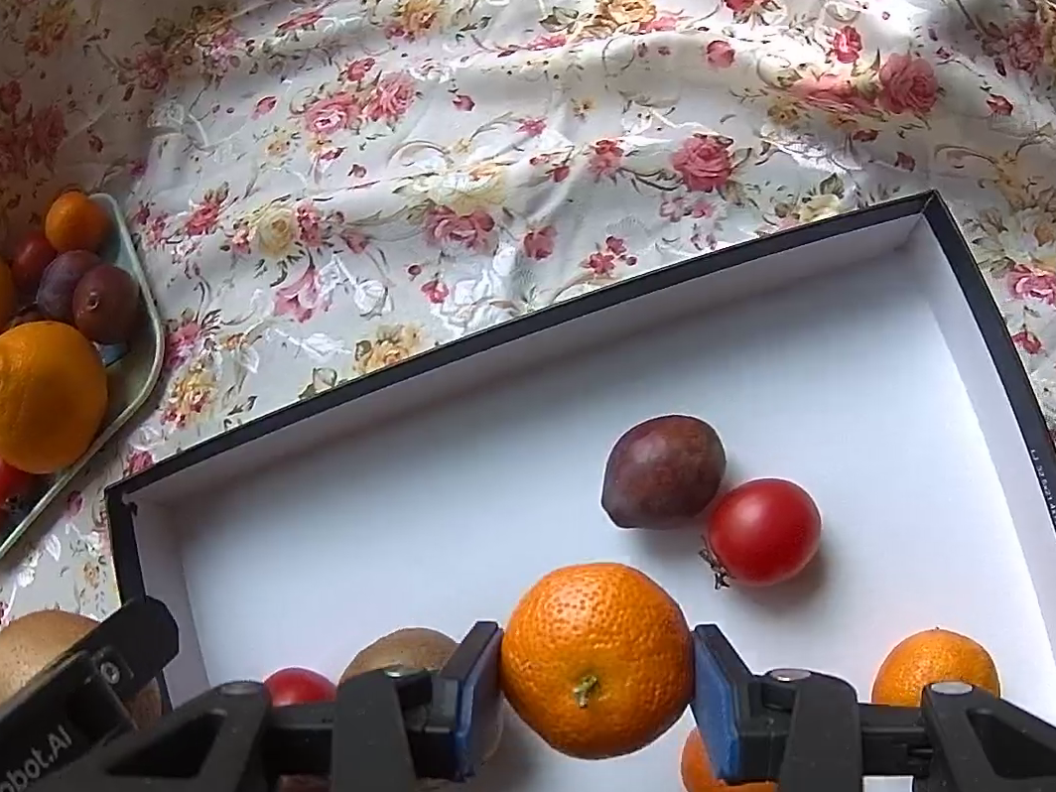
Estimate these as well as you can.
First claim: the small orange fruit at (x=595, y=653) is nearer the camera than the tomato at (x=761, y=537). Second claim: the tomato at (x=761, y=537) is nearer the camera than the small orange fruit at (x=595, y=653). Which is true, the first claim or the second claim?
the first claim

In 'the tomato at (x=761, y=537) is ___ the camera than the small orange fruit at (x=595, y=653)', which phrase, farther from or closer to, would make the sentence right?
farther from

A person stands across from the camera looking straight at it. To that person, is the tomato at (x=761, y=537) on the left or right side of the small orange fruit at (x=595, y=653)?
left

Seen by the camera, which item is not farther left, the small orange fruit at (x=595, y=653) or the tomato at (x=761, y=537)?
the tomato

